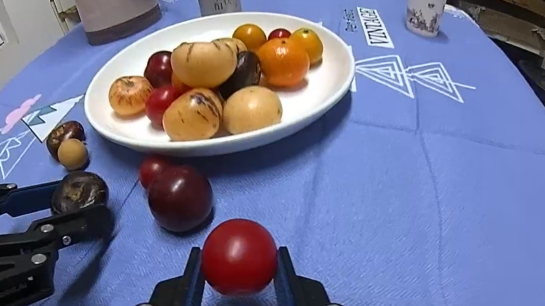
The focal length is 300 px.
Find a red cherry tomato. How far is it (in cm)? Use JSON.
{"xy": [238, 252], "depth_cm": 10.4}
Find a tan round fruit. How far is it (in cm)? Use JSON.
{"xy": [251, 109], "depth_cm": 19.7}
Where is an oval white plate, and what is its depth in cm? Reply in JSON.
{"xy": [297, 104], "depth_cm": 24.2}
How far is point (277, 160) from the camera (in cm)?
21.2
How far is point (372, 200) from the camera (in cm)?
17.8
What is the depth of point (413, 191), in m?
0.176
